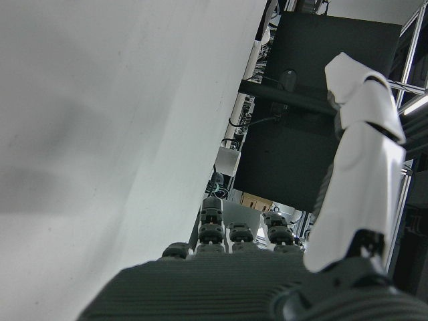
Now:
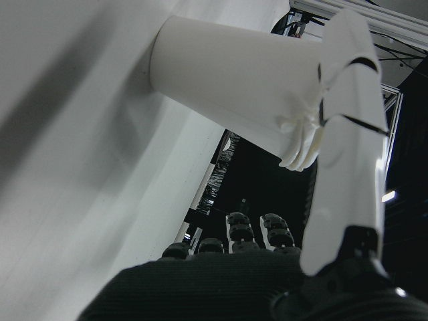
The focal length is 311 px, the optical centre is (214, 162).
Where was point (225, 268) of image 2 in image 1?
on the gripper
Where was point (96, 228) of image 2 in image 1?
[201, 20]
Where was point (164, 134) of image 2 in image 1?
out of view
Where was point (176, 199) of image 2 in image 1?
[237, 46]
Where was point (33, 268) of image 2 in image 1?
[179, 20]
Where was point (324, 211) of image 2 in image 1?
on the gripper
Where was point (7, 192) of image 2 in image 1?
out of view
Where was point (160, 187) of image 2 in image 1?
[229, 19]
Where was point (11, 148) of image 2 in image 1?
out of view
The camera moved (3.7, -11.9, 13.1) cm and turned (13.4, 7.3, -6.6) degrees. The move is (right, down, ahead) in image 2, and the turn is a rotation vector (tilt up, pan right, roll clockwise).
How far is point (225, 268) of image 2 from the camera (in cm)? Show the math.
In image 1: it moves with the camera, so can't triangulate
Estimated depth ≈ 8.7 cm
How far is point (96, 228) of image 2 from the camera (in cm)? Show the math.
In image 1: (201, 20)
Lens distortion: small
Corrected for the turn = (201, 20) rotated by (-13.4, -7.3, 6.6) degrees = (175, 97)
Parallax in y = 97 - 228 = -131 px
Pixels from centre = 97 - 162 = -65 px
Depth = (focal length × move down - pixels from centre × move ahead) / parallax = (311 × (-11.9) - (-65) × 13.1) / (-131) = (-3700.9 - (-851.5)) / (-131) = -2849.4 / (-131) = 21.8 cm
